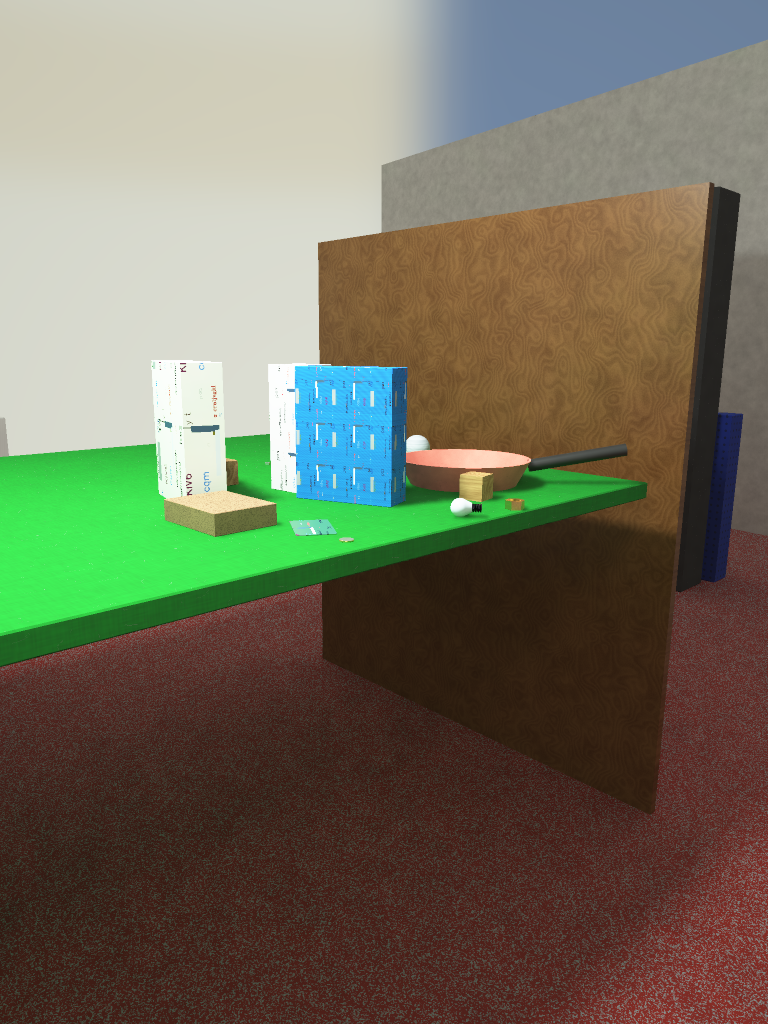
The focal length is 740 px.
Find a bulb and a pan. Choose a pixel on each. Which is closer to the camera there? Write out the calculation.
Bulb: at (464, 507), depth ≈ 105.7 cm
Pan: at (490, 459), depth ≈ 143.1 cm
Compare the depths: 105.7 < 143.1
Answer: bulb
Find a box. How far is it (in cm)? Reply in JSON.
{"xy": [189, 427], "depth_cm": 106.6}
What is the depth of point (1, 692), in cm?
213.9
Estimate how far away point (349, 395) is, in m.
1.124
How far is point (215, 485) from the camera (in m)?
1.102
